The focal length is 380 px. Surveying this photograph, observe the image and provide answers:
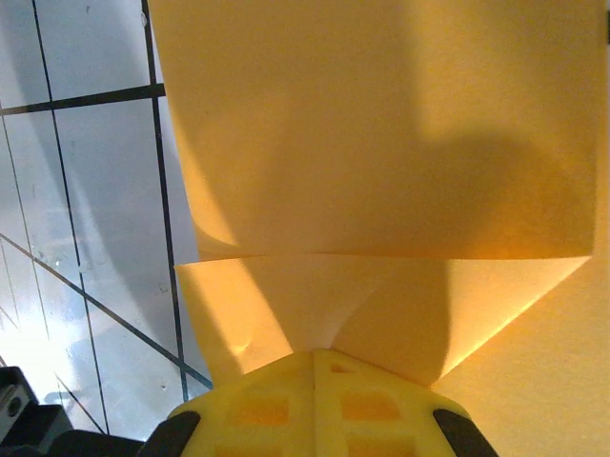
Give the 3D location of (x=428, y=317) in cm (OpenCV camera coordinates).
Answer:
(2.3, 1.6, 7.1)

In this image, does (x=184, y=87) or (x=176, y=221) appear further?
(x=176, y=221)

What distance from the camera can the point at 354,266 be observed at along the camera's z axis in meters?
0.08

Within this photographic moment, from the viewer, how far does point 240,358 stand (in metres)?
0.11

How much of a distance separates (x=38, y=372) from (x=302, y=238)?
0.38 metres

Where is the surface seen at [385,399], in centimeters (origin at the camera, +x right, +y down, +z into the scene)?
(1.5, 3.1, 6.9)

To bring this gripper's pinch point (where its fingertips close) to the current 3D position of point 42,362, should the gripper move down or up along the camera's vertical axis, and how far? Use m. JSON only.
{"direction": "down", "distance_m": 0.079}

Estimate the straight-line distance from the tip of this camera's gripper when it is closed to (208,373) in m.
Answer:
0.06

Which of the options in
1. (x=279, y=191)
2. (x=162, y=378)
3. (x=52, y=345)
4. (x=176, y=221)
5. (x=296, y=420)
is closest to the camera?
(x=296, y=420)

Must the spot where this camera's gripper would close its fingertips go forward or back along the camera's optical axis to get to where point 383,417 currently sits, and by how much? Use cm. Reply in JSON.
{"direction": "back", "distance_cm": 2.4}

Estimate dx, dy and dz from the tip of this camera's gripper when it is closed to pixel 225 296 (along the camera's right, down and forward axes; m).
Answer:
(-0.025, -0.016, 0.015)

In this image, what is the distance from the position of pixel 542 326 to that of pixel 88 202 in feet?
0.61

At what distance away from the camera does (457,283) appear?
6.6cm

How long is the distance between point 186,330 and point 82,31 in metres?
0.12

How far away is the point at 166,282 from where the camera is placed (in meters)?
0.14

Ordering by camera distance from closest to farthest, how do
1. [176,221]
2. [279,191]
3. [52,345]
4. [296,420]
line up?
[296,420] → [279,191] → [176,221] → [52,345]

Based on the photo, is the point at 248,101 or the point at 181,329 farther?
the point at 181,329

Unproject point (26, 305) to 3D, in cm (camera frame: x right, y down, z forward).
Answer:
(-23.9, 6.2, 32.0)

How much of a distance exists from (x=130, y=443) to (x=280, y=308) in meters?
0.07

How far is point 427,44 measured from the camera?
61 mm

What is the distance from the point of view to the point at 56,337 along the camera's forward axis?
0.27 metres

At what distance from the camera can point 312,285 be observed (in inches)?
3.42

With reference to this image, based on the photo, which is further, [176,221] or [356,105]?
[176,221]

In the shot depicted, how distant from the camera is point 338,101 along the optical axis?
0.245 ft

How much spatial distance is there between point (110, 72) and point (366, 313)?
0.13m

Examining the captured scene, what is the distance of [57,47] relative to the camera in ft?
0.53

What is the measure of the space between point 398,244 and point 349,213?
0.01 metres
